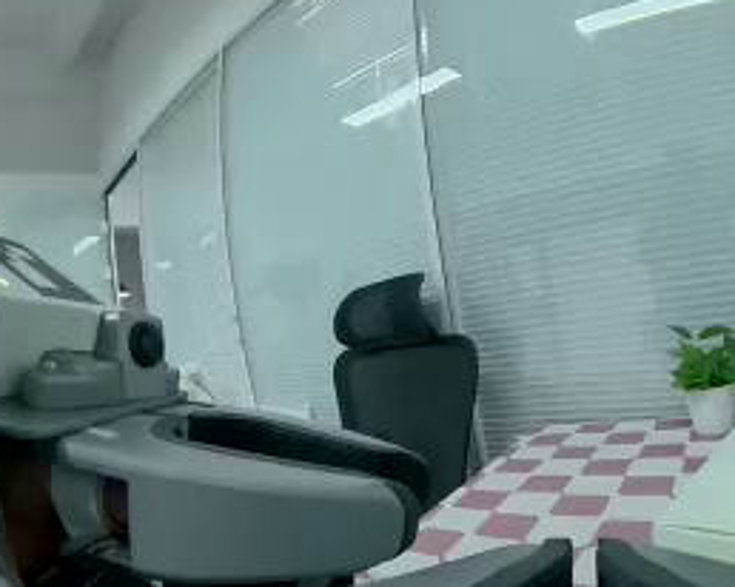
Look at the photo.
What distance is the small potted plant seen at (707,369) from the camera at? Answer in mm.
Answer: 594 mm.
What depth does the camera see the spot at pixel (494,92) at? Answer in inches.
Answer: 40.9 in.
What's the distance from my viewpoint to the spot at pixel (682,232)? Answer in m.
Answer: 0.728 m.
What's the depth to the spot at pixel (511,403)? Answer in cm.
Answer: 105.8 cm.
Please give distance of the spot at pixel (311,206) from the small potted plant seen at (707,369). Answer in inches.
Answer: 51.8 in.
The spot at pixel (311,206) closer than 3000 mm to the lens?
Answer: Yes.
